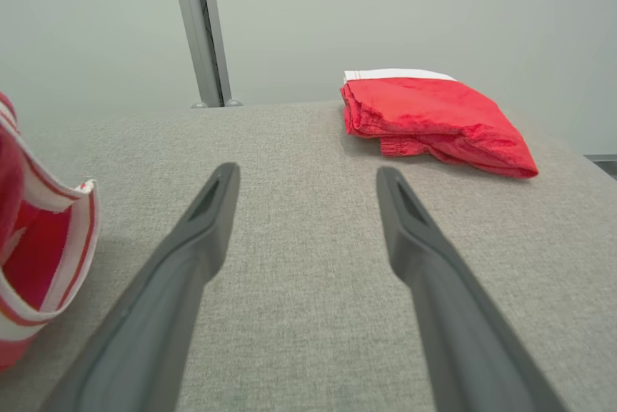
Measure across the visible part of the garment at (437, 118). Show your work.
True span ≈ 14.6 cm
Edge pixels: (346, 103), (518, 132)
Apparent span = sqrt((518 - 346)^2 + (132 - 103)^2) = 174 px
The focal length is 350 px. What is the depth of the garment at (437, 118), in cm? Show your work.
Distance = focal length * true span / apparent span = 350 * 14.6 / 174 = 29.4 cm
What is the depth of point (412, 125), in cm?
28.3
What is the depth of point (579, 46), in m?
0.66
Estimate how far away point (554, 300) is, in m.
0.19
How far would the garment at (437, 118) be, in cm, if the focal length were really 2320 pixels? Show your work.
Distance = focal length * true span / apparent span = 2320 * 14.6 / 174 = 194.7 cm
